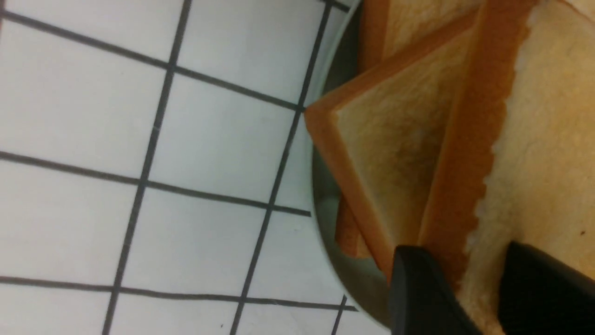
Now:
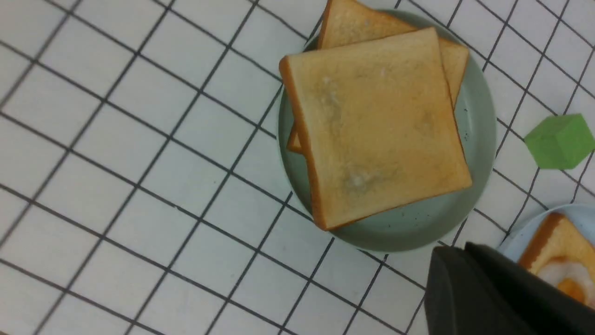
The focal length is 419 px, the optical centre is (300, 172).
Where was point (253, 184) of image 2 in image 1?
[287, 298]
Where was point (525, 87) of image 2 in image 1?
out of view
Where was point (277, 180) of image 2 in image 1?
[323, 276]
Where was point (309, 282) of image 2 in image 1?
out of view
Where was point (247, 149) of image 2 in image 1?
[262, 250]
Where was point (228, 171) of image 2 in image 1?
[240, 297]
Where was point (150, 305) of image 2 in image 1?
out of view
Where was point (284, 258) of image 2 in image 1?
out of view
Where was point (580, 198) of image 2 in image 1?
out of view
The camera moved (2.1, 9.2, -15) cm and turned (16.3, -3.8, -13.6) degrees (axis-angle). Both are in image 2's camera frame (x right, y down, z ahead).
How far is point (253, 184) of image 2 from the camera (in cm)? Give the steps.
In image 1: (287, 298)
Lens distortion: small
Corrected for the turn = (287, 298) rotated by (-16.3, 3.8, 13.6) degrees = (266, 438)
Disparity in y = 438 − 184 = 254 px
Pixels from centre = 438 − 172 = 266 px
Depth = (focal length × move down − pixels from centre × move ahead) ÷ disparity = (419 × 9.2 − 266 × (-15)) ÷ 254 = (3854.8 − (-3990)) ÷ 254 = 7844.8 ÷ 254 = 30.9 cm
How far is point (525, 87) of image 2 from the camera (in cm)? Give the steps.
In image 1: out of view, so can't triangulate
Depth ≈ 38.4 cm
